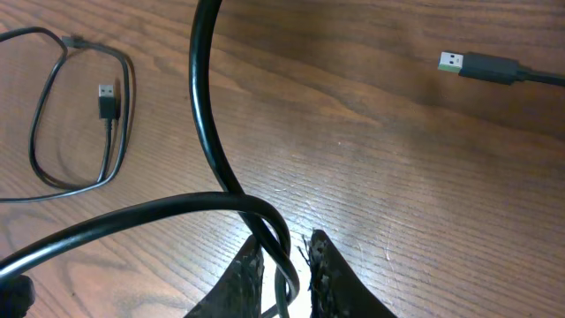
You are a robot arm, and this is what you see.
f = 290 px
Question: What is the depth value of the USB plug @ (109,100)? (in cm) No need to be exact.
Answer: Around 27 cm.

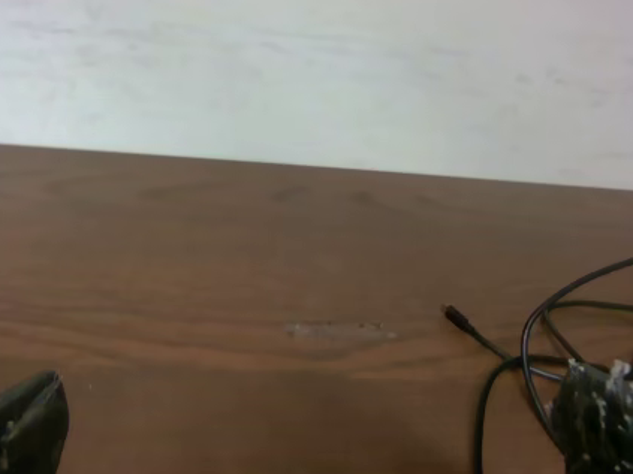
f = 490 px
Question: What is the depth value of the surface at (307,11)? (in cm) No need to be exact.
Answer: Around 53 cm.

